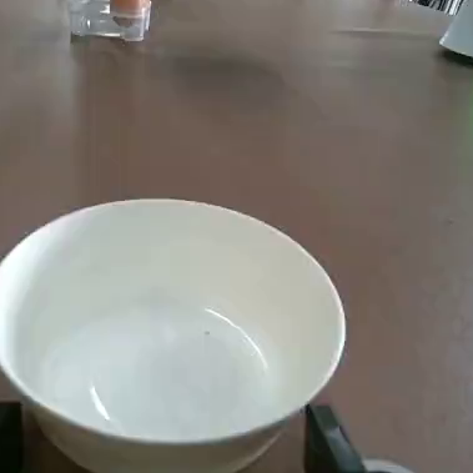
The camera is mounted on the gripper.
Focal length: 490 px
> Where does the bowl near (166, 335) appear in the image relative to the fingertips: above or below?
Above.
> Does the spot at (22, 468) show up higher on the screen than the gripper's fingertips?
No.
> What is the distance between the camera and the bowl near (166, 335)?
19.6 centimetres.
